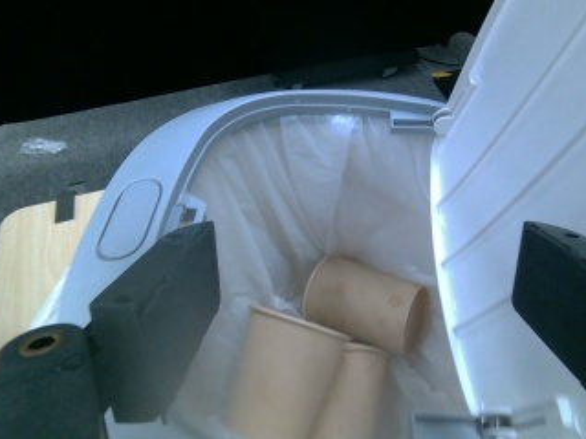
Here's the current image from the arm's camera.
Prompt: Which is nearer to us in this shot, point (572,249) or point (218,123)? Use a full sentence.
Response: Of point (572,249) and point (218,123), the shallower in depth is point (572,249).

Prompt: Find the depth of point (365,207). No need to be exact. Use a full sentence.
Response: The range from the camera to point (365,207) is 11 inches.

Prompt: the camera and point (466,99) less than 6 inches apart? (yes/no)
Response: No

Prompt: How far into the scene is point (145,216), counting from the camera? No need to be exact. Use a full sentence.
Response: Measured from the camera, point (145,216) is 7 inches away.

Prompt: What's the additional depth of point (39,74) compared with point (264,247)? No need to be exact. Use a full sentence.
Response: From the viewpoint, point (39,74) is farther than point (264,247) by approximately 38 inches.

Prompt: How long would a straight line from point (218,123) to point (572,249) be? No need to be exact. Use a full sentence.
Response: Taking depth into account, point (218,123) and point (572,249) are 7 inches apart.

